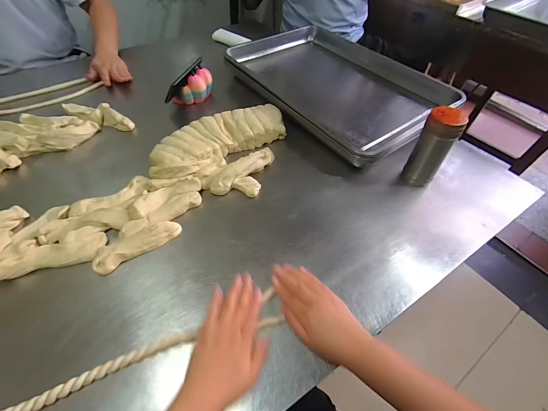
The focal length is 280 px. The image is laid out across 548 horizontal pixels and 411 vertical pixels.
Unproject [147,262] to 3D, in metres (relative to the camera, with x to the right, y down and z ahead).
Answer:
(-0.210, 0.094, 0.456)

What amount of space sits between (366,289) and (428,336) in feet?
3.304

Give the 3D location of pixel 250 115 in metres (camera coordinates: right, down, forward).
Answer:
(-0.059, -0.220, 0.671)

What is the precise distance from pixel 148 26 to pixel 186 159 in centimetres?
123.3

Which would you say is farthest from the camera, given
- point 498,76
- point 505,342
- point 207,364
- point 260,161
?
point 505,342

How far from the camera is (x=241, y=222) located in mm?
518

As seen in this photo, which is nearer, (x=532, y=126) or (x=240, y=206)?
(x=240, y=206)

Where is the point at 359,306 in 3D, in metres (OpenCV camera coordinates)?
(0.132, 0.155, 0.437)

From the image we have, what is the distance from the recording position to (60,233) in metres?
0.475

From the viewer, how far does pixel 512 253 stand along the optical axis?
3.993 ft

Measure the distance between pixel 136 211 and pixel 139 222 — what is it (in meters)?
0.022

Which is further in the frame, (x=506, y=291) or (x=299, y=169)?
(x=506, y=291)

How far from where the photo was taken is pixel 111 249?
451 mm

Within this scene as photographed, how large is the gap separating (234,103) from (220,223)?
52.4 centimetres

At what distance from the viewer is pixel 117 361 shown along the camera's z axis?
0.359m

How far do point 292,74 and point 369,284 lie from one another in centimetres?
68.2

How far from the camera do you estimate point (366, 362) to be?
354mm

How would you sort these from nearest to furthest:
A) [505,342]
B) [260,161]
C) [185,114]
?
[260,161]
[185,114]
[505,342]

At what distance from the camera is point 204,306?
0.412m

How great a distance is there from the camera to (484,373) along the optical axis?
1.131m

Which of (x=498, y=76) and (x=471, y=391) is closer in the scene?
(x=498, y=76)

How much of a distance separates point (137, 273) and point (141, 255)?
0.031 m

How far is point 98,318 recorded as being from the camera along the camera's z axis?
0.403m
